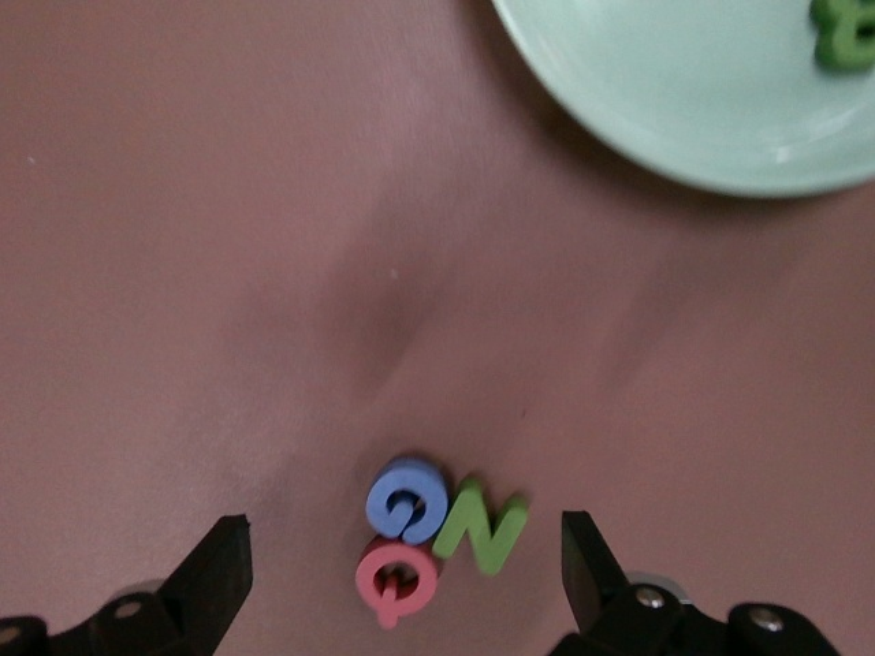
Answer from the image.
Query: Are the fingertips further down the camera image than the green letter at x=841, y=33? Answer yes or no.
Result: Yes.
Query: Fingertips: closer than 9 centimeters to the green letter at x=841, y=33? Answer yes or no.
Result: no
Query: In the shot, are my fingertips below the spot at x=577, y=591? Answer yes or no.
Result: No.
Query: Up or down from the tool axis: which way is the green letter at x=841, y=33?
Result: Move the gripper up.
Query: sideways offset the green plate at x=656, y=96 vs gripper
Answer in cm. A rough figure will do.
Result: 8 centimeters right or so.
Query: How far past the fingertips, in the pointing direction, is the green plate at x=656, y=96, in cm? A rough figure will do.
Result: Something like 3 centimeters.
